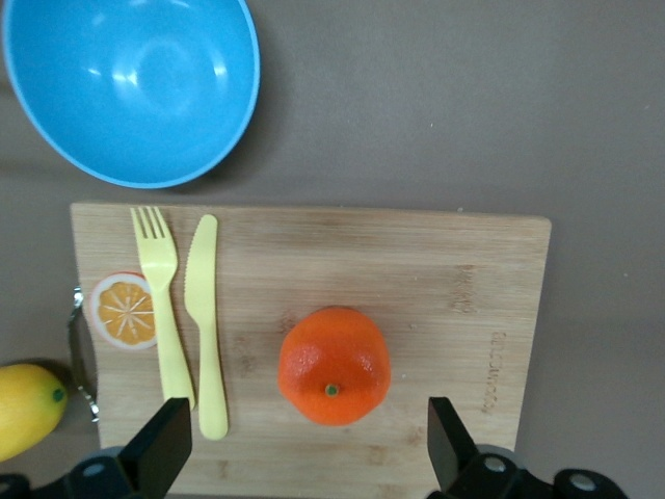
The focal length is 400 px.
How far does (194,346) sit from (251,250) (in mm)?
86

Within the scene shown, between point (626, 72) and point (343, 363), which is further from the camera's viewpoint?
point (626, 72)

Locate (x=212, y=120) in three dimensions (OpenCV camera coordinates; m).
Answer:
(-0.077, -0.084, 0.251)

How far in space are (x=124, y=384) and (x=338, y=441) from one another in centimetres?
17.0

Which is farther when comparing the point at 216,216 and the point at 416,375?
the point at 416,375

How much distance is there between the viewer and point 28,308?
30.1 cm

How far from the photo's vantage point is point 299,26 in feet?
0.843

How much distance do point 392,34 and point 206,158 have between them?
0.469 feet

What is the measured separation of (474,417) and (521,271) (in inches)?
4.67

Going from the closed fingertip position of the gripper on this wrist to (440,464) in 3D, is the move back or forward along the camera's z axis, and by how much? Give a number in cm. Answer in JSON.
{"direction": "back", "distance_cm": 3.3}

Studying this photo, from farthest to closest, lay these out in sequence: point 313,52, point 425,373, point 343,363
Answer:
point 425,373 > point 313,52 > point 343,363

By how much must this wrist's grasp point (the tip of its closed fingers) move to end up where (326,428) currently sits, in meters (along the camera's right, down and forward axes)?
(0.003, 0.074, 0.148)

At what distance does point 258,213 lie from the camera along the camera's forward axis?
272 mm

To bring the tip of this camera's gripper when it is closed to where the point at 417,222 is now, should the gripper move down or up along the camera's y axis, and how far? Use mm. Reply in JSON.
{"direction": "up", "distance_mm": 83}

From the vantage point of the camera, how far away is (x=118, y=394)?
1.000 ft

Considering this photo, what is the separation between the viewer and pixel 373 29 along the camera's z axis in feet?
0.845

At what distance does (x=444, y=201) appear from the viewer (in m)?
0.283

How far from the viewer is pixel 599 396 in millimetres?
315

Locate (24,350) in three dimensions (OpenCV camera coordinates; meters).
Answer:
(-0.241, 0.075, 0.309)

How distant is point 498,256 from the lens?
0.917 ft

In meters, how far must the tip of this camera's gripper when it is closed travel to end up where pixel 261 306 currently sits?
0.133

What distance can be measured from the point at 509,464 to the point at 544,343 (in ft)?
0.763

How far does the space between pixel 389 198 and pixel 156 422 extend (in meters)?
0.203

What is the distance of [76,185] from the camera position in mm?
281

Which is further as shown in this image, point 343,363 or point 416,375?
point 416,375

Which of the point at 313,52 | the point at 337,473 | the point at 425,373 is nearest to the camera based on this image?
the point at 313,52

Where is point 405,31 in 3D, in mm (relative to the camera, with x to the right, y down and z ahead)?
(45, -143, 258)
